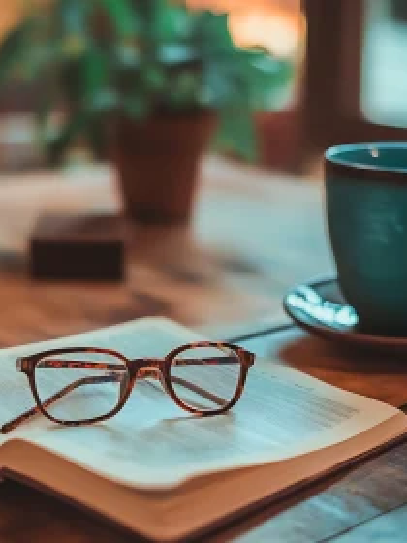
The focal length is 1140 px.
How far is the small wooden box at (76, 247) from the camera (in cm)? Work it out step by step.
Opposite edges: (29, 246), (124, 246)
Physical span ~ 9.8 cm
Apparent span = 124 - 29 = 95 px
Distance = focal length * physical span / apparent span = 1140 * 9.8 / 95 = 117.6 cm
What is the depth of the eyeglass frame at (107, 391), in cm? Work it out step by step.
Opposite edges: (26, 380), (255, 360)
Physical span ~ 15.1 cm
Apparent span = sqrt((255 - 26)**2 + (380 - 360)**2) = 230 px
Distance = focal length * physical span / apparent span = 1140 * 15.1 / 230 = 74.8 cm
